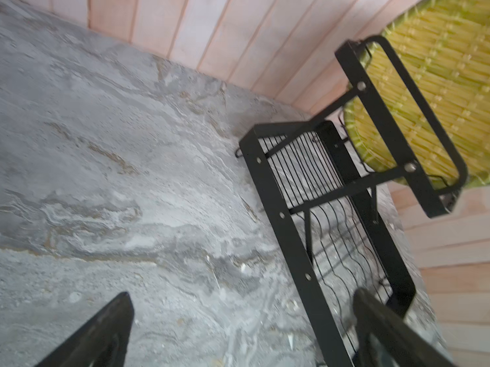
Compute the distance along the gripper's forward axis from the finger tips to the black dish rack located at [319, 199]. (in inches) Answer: 7.9
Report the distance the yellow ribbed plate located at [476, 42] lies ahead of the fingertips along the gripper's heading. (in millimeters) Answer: 169
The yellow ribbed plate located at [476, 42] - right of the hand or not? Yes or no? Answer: Yes
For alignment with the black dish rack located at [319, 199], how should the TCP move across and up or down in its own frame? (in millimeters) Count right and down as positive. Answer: [112, 79]
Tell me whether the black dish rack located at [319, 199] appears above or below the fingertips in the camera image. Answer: Above
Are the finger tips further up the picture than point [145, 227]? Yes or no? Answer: No
